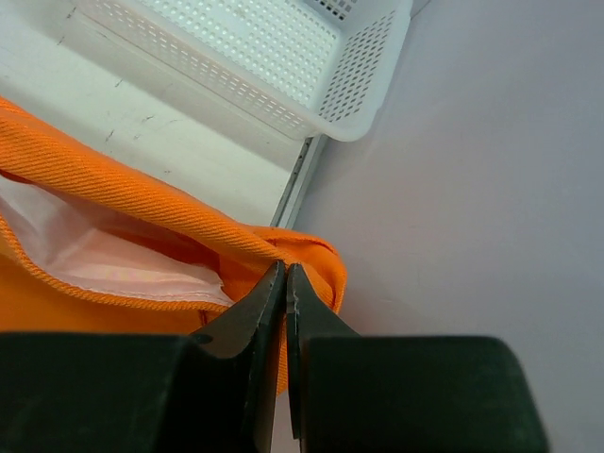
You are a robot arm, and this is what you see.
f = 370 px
Q: Would you say the spot at (279, 54) or the spot at (158, 52) is farther from the camera?
A: spot at (279, 54)
Q: Would you say the spot at (297, 261) or the spot at (292, 341) is farther from the camera?
A: spot at (297, 261)
Q: Would you say the spot at (147, 145) or the spot at (515, 131) is farther from the camera?
A: spot at (147, 145)
Q: How far is the spot at (432, 236) from where the picture was taken? In meters, please. Just the number.
A: 0.26
Q: How far does the spot at (515, 131) sit from the spot at (292, 341)? In meters, please. Just the number.
A: 0.23
Q: Distance of the spot at (297, 261) relative to the spot at (432, 236)? In meters, please. Just the number.
A: 0.14
